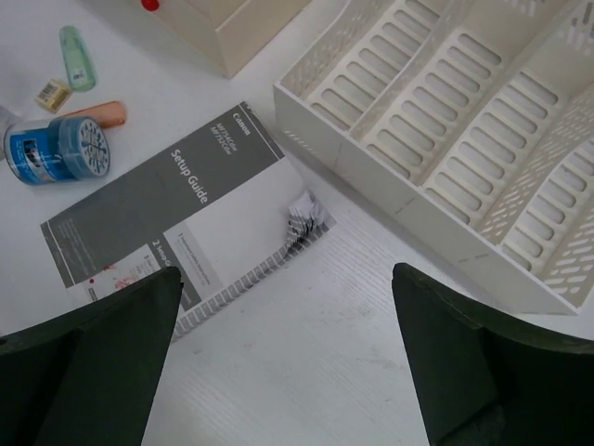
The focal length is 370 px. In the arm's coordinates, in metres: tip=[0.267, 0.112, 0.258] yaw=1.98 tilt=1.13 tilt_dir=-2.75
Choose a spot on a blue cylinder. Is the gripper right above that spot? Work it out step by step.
Blue cylinder: pixel (60, 149)
Going straight down, the gripper lands at: (289, 303)
Error right in the image ≈ -0.217 m
Error up in the image ≈ 0.143 m
Image right, in the arm's axes = (cos(yaw), sin(yaw)) = (cos(1.98), sin(1.98)) = (-0.398, 0.917)
Image up, in the arm's axes = (-sin(yaw), cos(yaw)) = (-0.917, -0.398)
Move = error right * image right + error up * image up = -0.217 * (-0.398, 0.917) + 0.143 * (-0.917, -0.398) = (-0.045, -0.256) m
Target = tip + move = (0.267, 0.112) + (-0.045, -0.256) = (0.222, -0.144) m
Length of the move = sqrt((-0.045)^2 + (-0.256)^2) = 0.260 m
Lined up (within 0.02 m)? 0.260 >= 0.02, so no
